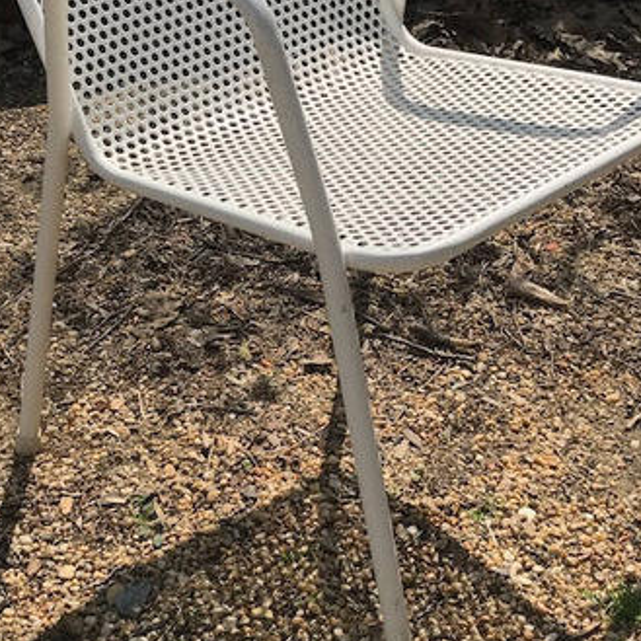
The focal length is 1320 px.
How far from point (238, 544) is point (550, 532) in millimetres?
459

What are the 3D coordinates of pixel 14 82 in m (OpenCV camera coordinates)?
(-0.72, -0.56, 3.07)

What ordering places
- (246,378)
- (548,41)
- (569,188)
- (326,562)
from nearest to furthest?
(569,188) → (326,562) → (246,378) → (548,41)

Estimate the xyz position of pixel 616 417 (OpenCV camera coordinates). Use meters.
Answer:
(0.48, 0.16, 2.16)

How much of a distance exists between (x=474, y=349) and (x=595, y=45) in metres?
1.17

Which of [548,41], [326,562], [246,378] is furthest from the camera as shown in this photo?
[548,41]

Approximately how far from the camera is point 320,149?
179 centimetres

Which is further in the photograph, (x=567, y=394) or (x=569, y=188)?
(x=567, y=394)

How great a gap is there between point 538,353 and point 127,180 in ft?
3.09

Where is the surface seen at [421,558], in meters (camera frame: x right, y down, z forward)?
(0.15, 0.34, 1.92)

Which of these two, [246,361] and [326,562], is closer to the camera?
[326,562]

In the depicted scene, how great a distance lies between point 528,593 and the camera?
1.86m

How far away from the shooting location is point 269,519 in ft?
6.48

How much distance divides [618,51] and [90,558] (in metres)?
1.90

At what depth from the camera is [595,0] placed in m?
3.31

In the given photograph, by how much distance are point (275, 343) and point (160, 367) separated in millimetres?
206

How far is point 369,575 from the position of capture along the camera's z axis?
74.1 inches

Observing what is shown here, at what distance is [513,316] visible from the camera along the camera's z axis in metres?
2.38

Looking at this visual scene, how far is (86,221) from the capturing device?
2599 millimetres

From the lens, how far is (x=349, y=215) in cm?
156

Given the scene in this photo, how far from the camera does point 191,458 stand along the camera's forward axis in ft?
6.83

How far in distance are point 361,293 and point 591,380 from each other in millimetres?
454

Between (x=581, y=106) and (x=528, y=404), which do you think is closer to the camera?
(x=581, y=106)
